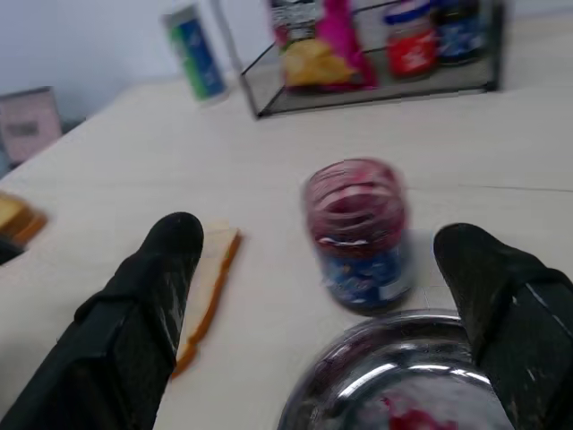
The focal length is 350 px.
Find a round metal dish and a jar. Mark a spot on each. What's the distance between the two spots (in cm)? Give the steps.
Round metal dish: at (405, 362), depth: about 18.3 cm
Jar: at (356, 251), depth: about 18.4 cm
Difference across the image: about 6.4 cm
Depth difference = 18.4 - 18.3 = 0.1 cm
Total distance = sqrt(difference across the image^2 + depth difference^2) = sqrt(6.4^2 + 0.1^2) = 6.4 cm
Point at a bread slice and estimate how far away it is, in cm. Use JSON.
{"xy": [221, 242], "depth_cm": 29.0}
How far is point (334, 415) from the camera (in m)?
0.17
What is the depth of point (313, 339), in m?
0.22
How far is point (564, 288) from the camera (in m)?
0.06
